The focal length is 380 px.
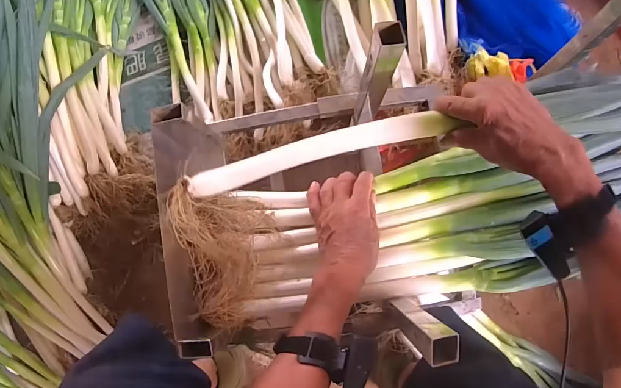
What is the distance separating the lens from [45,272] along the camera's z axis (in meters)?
0.576

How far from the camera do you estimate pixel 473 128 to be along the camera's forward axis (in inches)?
14.18

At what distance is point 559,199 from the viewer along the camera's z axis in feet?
0.959

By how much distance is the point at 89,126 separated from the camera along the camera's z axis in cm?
66.3

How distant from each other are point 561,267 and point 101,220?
768 millimetres

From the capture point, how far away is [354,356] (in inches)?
14.67

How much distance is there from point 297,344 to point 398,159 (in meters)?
0.446

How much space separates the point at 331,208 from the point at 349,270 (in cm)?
8.9

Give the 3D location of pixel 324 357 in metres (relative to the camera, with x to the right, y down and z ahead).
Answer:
(0.021, 0.166, 0.360)

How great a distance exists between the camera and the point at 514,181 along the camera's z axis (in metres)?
0.494

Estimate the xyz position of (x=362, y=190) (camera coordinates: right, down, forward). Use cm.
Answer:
(6.7, -0.4, 47.9)

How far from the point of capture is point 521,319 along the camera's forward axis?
696mm

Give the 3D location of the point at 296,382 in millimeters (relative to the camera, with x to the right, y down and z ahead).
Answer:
(-6, 183, 335)

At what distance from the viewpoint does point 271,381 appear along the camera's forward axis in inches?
13.27

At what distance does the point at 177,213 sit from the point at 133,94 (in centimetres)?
50.4

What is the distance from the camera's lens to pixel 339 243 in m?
0.448

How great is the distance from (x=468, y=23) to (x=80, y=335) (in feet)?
3.522
